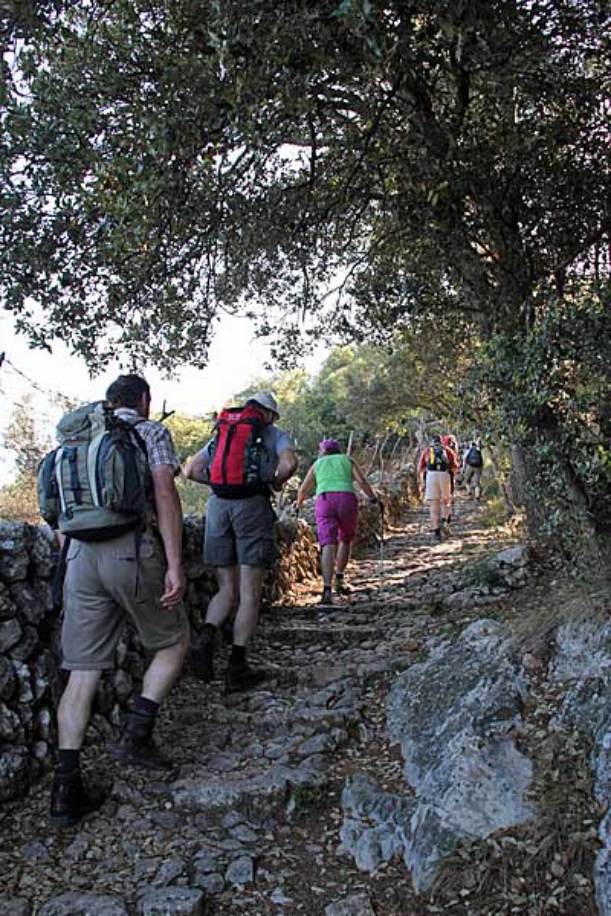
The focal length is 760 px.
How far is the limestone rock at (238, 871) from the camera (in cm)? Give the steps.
Opposite edges: (242, 855), (242, 886)
Physical size ≈ 12.6 cm
Size in pixels = 886 - 855 = 31 px
Depth = focal length × physical size / size in pixels = 760 × 12.6 / 31 = 308.9 cm
